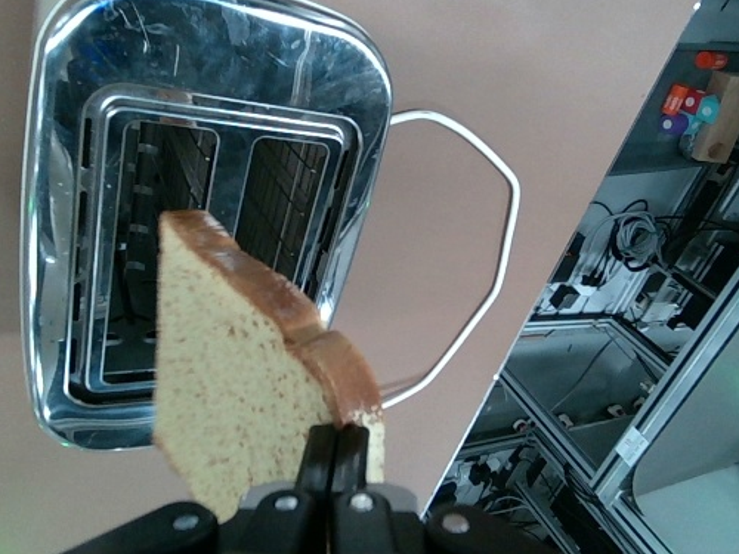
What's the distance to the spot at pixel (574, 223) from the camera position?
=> It's about 66.4 centimeters away.
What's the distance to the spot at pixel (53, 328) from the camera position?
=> It's about 26.1 centimeters away.
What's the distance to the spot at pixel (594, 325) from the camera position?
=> It's about 212.0 centimeters away.
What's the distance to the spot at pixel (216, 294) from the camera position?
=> It's about 18.9 centimeters away.
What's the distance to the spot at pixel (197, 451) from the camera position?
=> It's about 21.4 centimeters away.
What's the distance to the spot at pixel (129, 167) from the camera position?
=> It's about 23.6 centimeters away.
